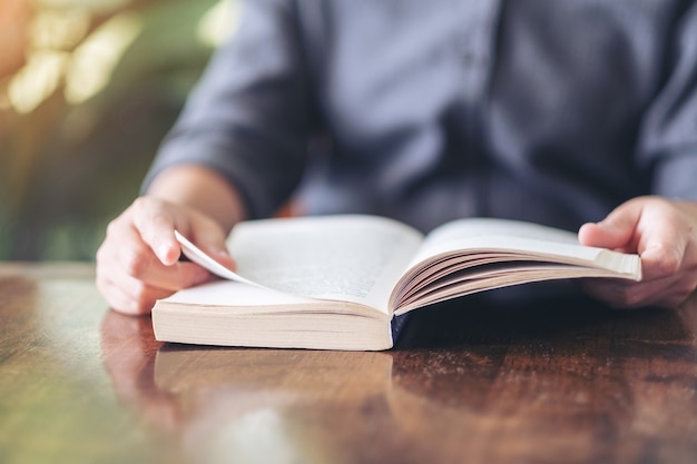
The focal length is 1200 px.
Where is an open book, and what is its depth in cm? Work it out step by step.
Location: (363, 278)
Edge pixels: (153, 308), (634, 255)
Apparent span = √((634 − 153)² + (308 − 255)²) = 484 px
True span ≈ 24.0 cm
Depth = focal length × true span / apparent span = 1200 × 24.0 / 484 = 59.5 cm
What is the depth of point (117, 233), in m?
0.644
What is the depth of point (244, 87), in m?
0.870
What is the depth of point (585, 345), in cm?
59.4
